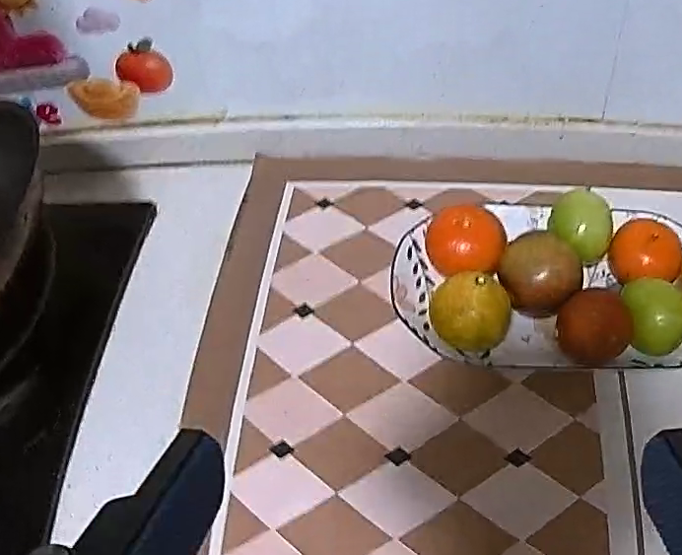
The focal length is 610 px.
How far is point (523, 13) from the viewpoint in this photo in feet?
1.507

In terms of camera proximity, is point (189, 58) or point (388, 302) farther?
point (189, 58)

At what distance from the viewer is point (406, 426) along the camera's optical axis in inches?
16.71

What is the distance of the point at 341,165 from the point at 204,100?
0.508 feet

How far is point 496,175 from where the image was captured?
565 mm

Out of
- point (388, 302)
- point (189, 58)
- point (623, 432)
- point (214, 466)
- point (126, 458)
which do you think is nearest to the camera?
point (214, 466)

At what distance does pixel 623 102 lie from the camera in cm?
51.3

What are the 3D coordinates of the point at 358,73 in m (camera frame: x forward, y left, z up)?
(0.535, -0.013, 0.187)

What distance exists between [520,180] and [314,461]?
1.072 ft

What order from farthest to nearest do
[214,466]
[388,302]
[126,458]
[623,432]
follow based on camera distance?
1. [388,302]
2. [126,458]
3. [623,432]
4. [214,466]

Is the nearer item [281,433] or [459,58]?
[281,433]

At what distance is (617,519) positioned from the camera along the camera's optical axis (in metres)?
0.357

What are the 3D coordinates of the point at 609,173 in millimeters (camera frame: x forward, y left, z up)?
(551, -264, 104)

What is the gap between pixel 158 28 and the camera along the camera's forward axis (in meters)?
0.514

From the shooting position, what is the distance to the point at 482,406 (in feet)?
1.396

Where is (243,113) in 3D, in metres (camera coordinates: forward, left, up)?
(0.591, 0.101, 0.164)

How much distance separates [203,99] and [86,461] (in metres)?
0.358

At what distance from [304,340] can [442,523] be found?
0.180 metres

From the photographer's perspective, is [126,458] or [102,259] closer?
[126,458]

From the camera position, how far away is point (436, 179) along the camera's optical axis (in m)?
0.570

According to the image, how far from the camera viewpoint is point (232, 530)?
1.284 ft

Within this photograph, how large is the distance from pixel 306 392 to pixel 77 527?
0.211 metres

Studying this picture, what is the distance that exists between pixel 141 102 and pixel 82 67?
0.076m
